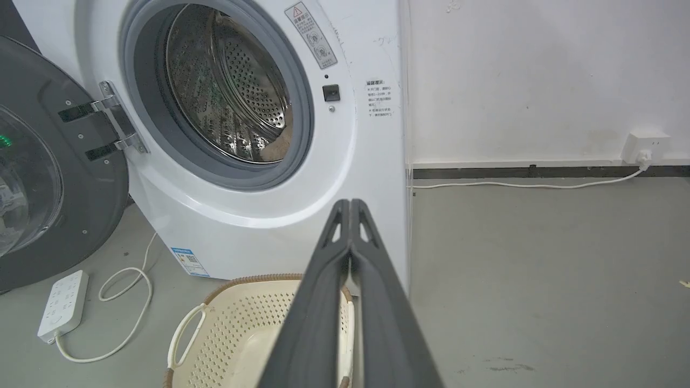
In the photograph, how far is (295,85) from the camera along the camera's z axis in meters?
0.378

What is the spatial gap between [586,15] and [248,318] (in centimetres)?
107.9

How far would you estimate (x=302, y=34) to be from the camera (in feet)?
1.116

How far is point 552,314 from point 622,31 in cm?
70.7

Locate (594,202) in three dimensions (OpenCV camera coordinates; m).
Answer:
(0.736, -0.022, 0.747)

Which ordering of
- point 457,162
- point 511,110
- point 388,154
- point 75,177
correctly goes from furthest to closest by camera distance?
point 457,162 > point 511,110 > point 75,177 > point 388,154

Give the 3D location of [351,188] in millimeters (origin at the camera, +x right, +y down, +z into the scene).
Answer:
(12, -38, 438)

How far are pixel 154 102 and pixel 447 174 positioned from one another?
843 mm

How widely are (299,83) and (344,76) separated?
0.218ft

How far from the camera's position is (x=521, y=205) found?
0.790 metres

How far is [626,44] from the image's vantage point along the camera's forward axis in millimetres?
618

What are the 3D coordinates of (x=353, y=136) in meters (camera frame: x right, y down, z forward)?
(0.015, -0.112, 0.397)

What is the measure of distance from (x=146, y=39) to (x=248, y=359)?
63.1cm

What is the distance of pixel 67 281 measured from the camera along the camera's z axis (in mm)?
822

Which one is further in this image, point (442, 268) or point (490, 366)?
point (442, 268)

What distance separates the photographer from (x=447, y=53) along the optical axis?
28.52 inches

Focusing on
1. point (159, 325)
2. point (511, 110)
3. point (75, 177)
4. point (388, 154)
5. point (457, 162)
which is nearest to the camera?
point (388, 154)

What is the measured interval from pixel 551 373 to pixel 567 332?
99 mm

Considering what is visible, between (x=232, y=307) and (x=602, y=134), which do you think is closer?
(x=232, y=307)

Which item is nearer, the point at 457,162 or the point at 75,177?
the point at 75,177

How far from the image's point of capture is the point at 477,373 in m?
0.490

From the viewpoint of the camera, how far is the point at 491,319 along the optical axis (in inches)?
22.14

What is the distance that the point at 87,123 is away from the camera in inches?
17.44
